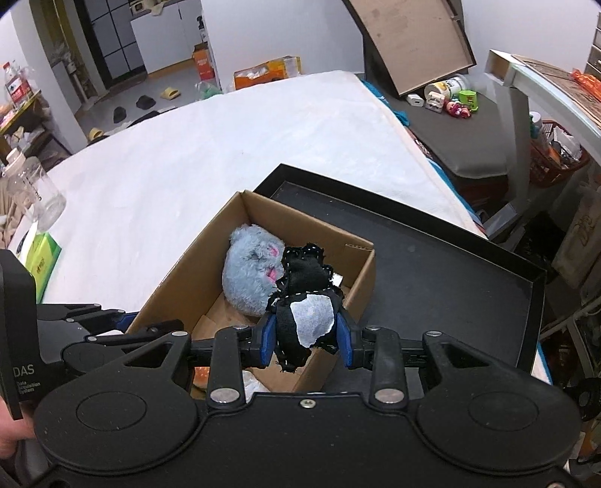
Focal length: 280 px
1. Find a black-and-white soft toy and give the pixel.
(304, 278)
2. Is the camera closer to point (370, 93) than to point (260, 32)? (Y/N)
Y
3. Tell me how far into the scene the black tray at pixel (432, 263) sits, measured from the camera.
32.7 centimeters
